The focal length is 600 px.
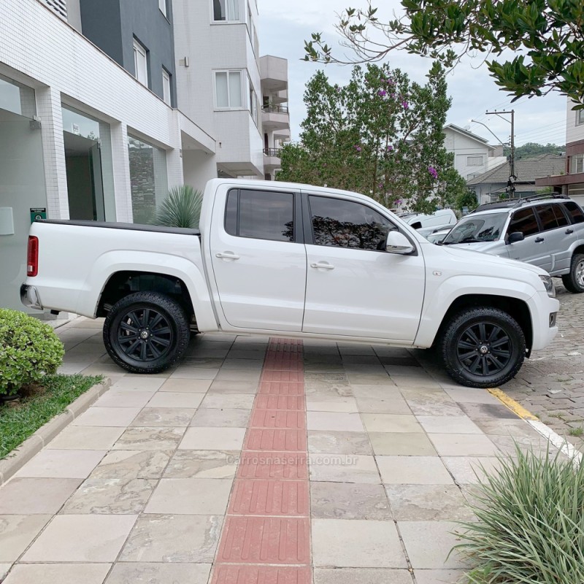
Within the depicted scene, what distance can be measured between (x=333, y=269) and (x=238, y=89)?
695 inches

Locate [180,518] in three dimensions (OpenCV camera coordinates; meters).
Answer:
(-0.65, 1.31, 3.48)

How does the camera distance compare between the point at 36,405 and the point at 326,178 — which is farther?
the point at 326,178

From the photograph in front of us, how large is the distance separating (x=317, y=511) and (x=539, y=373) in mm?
4491

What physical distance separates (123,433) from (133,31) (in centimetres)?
1195

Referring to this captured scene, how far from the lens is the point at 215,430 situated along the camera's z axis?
490cm

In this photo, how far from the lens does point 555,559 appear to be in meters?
2.57

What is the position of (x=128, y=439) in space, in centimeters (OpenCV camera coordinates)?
(-127, 115, 466)

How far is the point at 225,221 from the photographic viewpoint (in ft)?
20.9

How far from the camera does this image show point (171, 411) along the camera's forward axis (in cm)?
535

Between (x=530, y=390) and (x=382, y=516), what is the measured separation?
3534 mm

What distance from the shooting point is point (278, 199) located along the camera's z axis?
6484 mm

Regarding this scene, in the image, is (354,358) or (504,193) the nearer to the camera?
(354,358)

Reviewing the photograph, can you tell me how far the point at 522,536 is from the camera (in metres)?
2.78

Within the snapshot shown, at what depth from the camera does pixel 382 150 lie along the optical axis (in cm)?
2031

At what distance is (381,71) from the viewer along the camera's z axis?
1953 cm

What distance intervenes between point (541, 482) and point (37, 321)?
4315 mm

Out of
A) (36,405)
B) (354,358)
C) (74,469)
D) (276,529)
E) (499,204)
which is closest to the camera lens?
(276,529)

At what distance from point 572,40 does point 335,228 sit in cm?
331

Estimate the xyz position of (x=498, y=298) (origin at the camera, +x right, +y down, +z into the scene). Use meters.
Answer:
(2.20, 0.07, 6.41)

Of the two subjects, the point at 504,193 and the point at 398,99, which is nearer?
the point at 398,99

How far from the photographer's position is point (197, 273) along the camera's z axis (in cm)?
629

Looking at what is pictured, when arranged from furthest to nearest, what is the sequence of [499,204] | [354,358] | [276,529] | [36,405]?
[499,204] → [354,358] → [36,405] → [276,529]
